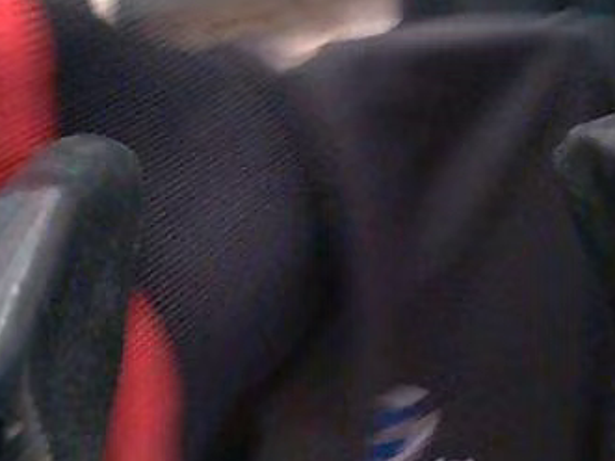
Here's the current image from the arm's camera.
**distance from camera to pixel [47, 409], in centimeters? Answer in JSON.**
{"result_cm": 6.2}

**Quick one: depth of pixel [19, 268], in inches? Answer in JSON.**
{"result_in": 2.5}

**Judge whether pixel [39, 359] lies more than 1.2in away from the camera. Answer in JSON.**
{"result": true}

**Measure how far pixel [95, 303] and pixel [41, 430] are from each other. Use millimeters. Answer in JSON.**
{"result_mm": 17}

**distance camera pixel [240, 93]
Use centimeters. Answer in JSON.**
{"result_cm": 12.7}

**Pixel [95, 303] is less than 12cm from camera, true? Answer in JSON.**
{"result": true}

